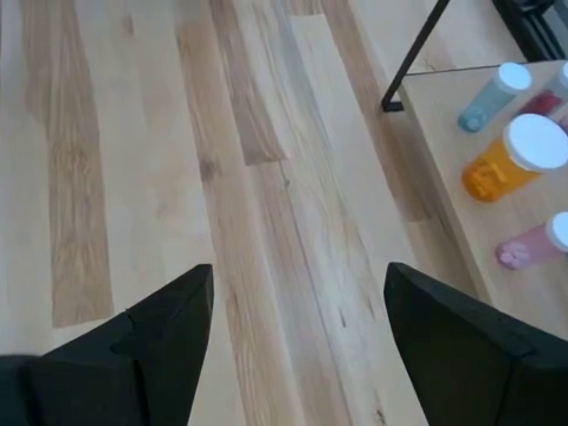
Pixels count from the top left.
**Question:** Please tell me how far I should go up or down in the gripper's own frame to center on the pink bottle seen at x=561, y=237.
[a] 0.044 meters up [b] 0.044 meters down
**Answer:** b

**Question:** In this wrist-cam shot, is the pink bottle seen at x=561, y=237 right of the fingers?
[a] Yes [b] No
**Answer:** a

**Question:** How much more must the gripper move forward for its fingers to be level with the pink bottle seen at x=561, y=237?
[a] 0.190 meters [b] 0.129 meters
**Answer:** b

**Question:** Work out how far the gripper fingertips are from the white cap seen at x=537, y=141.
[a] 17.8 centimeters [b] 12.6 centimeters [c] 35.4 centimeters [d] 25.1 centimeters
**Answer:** d

